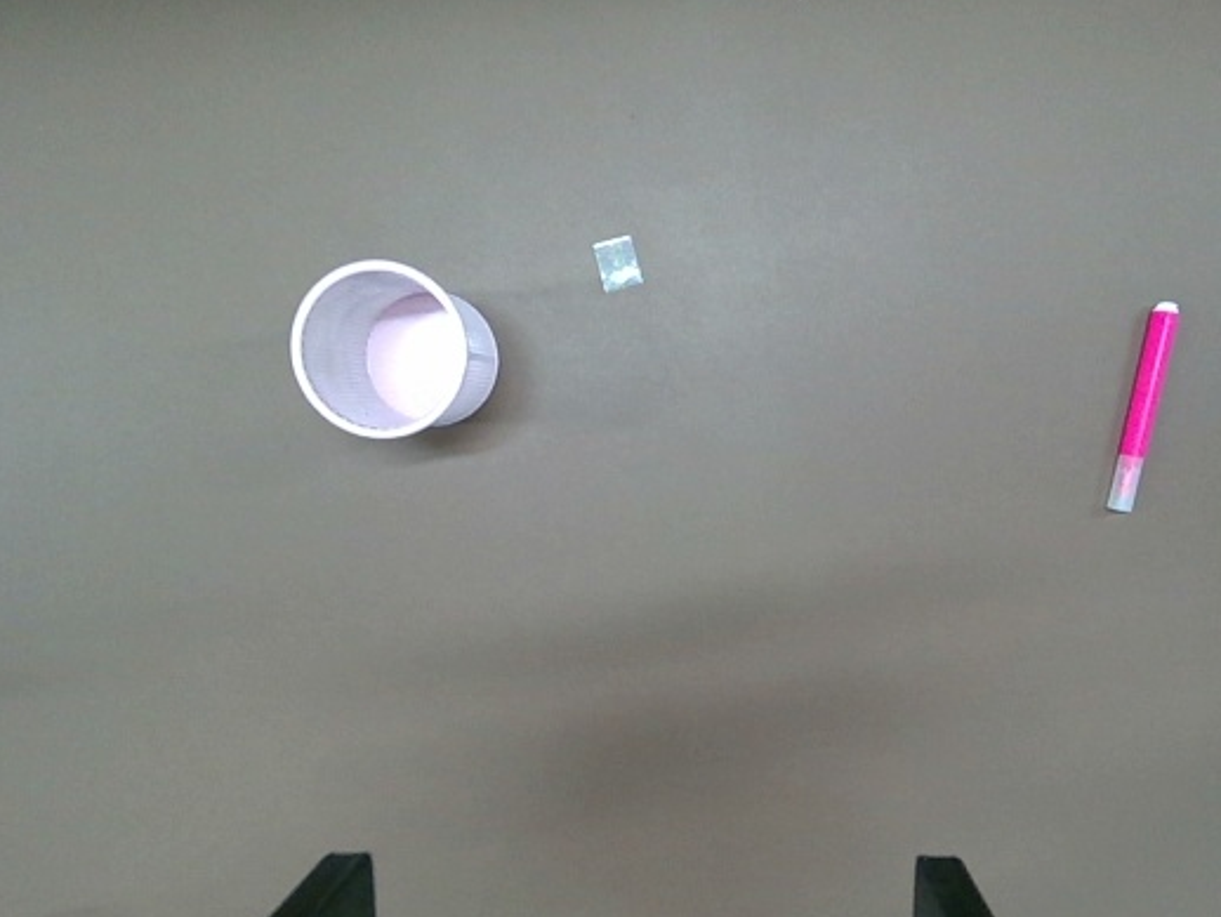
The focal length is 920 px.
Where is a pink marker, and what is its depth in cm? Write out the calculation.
Position in the image: (1165, 314)
Opposite edges: (1117, 511), (1169, 303)
Span in pixels = √((1169 − 1117)² + (511 − 303)²) = 214 px
Physical span ≈ 13.2 cm
Depth = focal length × physical span / span in pixels = 920 × 13.2 / 214 = 56.7 cm
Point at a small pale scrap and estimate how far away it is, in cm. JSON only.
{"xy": [616, 251], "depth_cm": 55.3}
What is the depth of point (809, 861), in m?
0.612
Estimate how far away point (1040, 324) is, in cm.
56.5
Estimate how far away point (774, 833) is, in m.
0.608
